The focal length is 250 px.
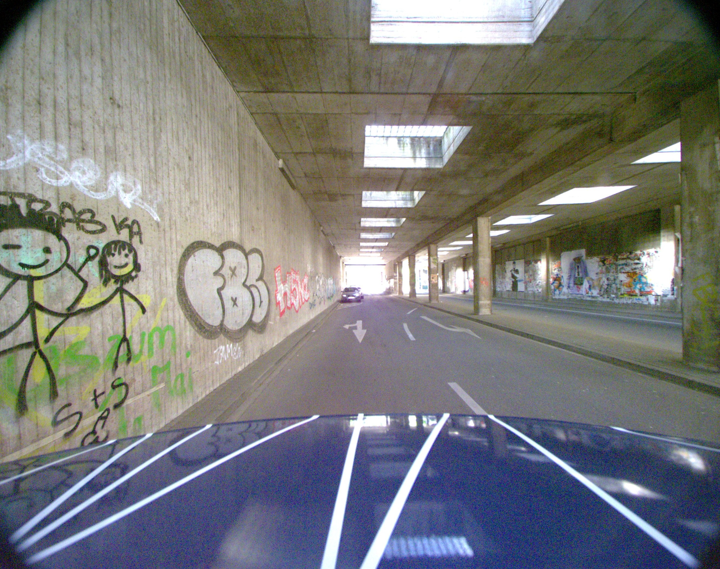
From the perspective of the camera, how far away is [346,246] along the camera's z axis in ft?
72.3

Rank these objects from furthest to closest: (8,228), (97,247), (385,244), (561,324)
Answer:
(385,244) > (561,324) > (97,247) > (8,228)

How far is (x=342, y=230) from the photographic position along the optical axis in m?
15.3

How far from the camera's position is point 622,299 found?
42.3ft

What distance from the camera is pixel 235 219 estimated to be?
14.5ft

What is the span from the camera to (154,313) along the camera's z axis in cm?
263

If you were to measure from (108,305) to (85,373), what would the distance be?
55cm

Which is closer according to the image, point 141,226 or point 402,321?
point 141,226

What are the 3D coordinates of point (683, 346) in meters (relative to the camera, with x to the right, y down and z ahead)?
(4.93, 0.91, 3.87)

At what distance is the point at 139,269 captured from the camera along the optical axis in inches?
97.5

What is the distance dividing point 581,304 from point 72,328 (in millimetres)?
20397

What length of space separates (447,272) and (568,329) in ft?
103

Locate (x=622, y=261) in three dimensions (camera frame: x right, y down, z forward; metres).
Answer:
(13.22, -1.31, 12.78)

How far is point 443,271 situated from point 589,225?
25560 millimetres

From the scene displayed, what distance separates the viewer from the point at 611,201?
416 inches

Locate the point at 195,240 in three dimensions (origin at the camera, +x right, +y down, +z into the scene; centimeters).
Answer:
(-220, -62, 334)

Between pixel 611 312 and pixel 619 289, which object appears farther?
pixel 619 289

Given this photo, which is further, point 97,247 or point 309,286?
point 309,286

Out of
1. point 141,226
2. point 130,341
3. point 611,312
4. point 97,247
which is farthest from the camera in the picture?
point 611,312

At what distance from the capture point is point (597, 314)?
12.1 metres

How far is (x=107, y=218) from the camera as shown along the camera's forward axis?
2180 mm

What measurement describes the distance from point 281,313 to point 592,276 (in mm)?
17257

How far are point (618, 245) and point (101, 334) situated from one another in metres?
19.0
